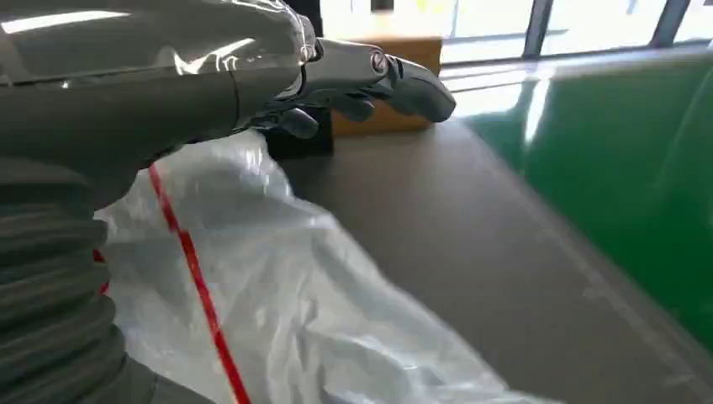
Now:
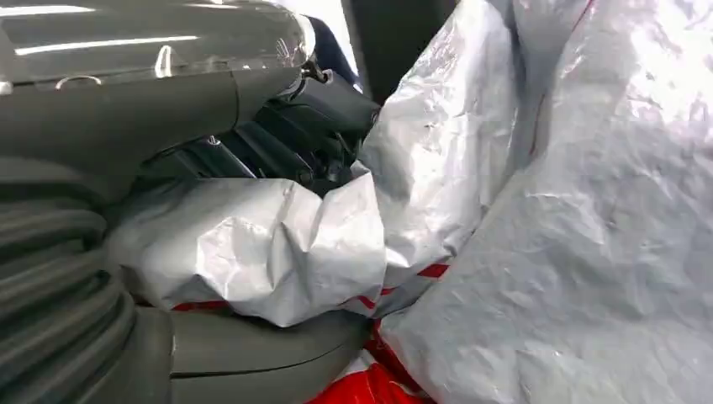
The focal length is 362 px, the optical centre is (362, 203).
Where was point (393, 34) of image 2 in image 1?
out of view
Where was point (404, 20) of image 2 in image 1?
out of view
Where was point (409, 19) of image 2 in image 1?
out of view
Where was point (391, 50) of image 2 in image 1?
out of view
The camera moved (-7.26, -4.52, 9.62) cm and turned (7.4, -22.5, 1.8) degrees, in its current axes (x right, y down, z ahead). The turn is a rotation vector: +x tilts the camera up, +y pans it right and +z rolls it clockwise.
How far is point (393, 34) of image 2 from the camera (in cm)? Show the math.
In image 1: out of view, so can't triangulate
Depth ~ 20.2 cm
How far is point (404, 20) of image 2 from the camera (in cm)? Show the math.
In image 1: out of view, so can't triangulate
Depth ~ 19.8 cm
